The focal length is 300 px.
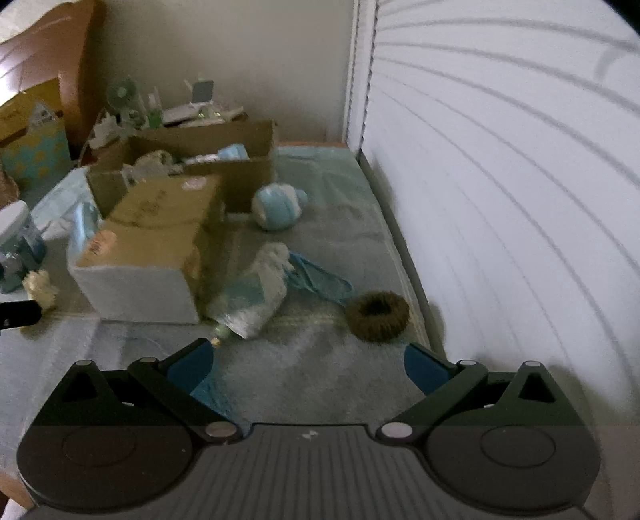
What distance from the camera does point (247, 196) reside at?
0.966 feet

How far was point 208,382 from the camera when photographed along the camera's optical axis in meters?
0.173

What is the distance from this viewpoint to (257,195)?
0.878ft

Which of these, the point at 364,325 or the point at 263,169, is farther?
the point at 263,169

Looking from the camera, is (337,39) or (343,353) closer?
(343,353)

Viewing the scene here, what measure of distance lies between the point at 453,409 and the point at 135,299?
202mm

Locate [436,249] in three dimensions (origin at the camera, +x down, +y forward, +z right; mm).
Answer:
(-22, 231, 100)

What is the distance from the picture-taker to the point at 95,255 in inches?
6.67

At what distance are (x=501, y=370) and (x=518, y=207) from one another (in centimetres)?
9.0

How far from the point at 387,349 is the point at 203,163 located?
234mm

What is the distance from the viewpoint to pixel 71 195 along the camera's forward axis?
1.176 ft

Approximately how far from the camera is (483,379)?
7.7 centimetres

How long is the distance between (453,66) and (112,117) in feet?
3.156

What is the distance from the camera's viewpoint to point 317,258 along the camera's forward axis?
0.255 m

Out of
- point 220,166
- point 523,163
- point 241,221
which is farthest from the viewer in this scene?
point 241,221

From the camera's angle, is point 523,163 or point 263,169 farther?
point 263,169

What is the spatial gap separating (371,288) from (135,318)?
0.188 meters

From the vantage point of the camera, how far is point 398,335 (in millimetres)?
204

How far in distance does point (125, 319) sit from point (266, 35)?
933mm

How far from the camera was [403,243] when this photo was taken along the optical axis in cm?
30.8

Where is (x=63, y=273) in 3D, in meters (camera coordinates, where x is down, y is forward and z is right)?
(-0.003, 0.237, -0.273)

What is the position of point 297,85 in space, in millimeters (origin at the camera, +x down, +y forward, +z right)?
(-620, 831, -60)

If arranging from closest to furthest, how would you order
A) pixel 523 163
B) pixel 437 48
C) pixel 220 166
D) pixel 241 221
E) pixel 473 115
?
pixel 523 163
pixel 473 115
pixel 437 48
pixel 220 166
pixel 241 221
